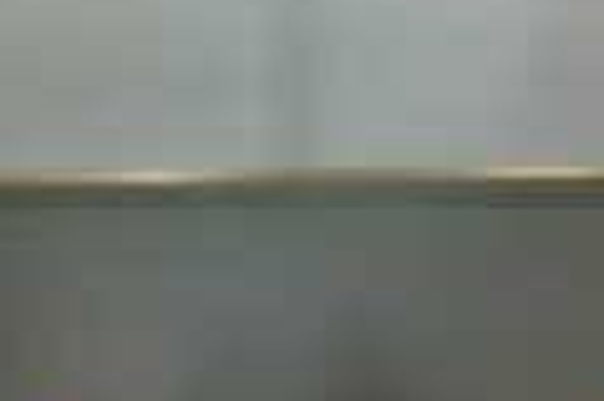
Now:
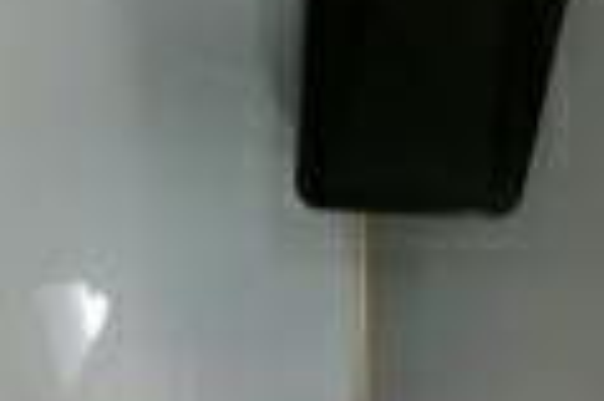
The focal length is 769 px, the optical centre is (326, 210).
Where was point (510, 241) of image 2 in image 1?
out of view
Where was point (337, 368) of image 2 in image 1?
out of view
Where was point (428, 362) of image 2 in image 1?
out of view
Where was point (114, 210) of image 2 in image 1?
out of view
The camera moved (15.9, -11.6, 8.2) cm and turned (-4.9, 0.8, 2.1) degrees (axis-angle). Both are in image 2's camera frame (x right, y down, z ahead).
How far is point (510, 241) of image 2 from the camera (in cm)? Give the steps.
Same point in image 1: out of view, so can't triangulate
Depth ≈ 22.4 cm
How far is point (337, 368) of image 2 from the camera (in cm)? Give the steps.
Same point in image 1: out of view, so can't triangulate
Depth ≈ 22.7 cm
